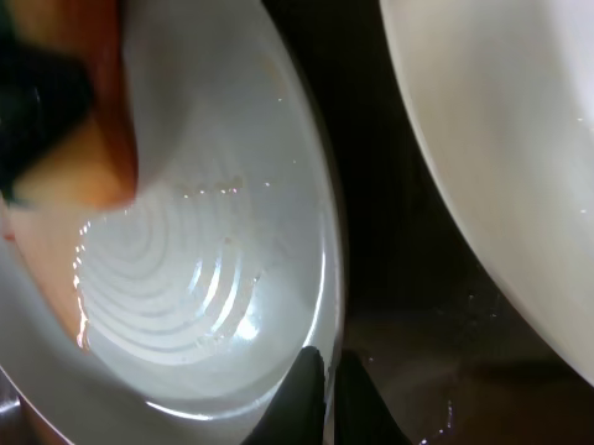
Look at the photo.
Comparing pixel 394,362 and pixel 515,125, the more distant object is pixel 394,362.
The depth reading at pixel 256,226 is 10.6 centimetres.
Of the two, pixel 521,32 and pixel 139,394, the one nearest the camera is pixel 521,32.
